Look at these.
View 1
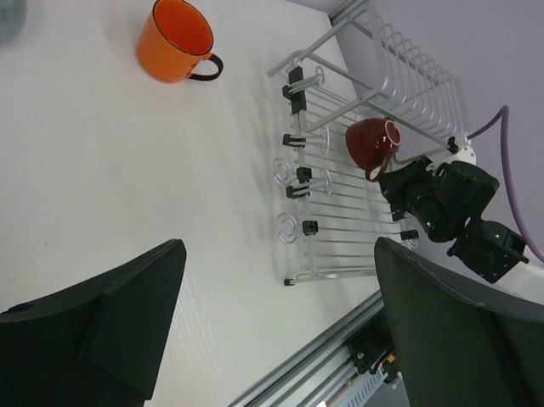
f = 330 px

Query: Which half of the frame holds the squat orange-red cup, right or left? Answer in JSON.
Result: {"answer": "left"}
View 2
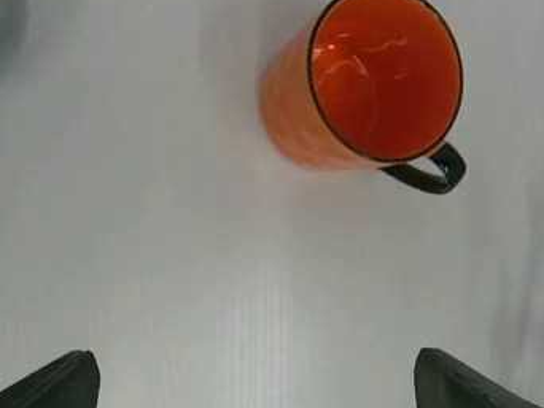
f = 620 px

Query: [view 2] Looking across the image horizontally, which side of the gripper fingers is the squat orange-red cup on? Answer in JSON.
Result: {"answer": "right"}
